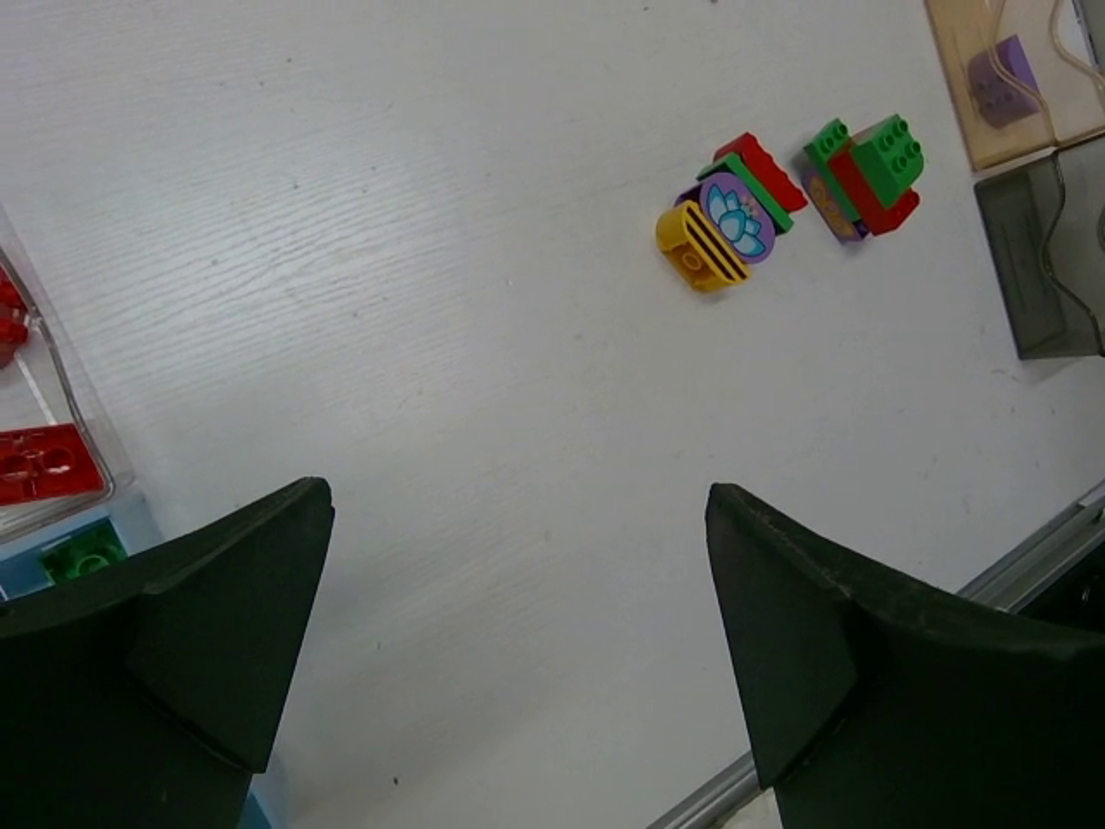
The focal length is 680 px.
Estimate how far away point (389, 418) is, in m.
0.375
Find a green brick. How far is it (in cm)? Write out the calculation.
Pixel: (888, 156)
Endpoints: (872, 128), (908, 187)
Size in pixels = √((908 - 872)² + (187 - 128)²) = 69 px
Actual size ≈ 4.5 cm
Distance = focal length × actual size / size in pixels = 680 × 4.5 / 69 = 44.3 cm
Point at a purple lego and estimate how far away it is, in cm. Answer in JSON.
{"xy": [1003, 104], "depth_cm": 52.4}
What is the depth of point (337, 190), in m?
0.366
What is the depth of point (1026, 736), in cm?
5.5
